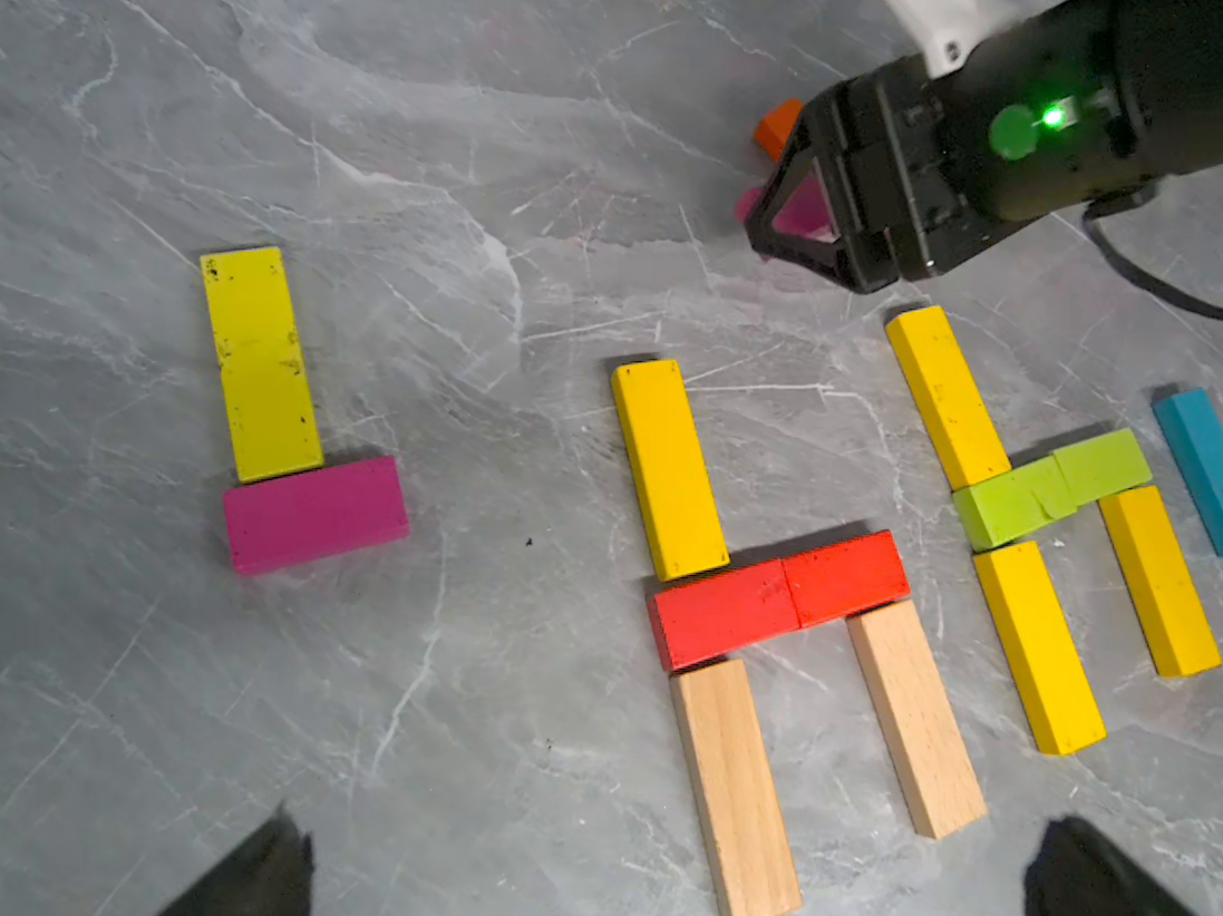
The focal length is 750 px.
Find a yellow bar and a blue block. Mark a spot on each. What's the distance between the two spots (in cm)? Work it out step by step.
Yellow bar: pixel (245, 276), depth ≈ 29.8 cm
Blue block: pixel (1219, 486), depth ≈ 42.3 cm
Gap across the image ≈ 48.4 cm
Depth gap = 42.3 - 29.8 = 12.5 cm
Straight-line distance = √(gap across the image² + depth gap²) = √(48.4² + 12.5²) = 50.0 cm
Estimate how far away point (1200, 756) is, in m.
0.38
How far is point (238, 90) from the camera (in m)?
0.34
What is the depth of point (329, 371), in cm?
30.9
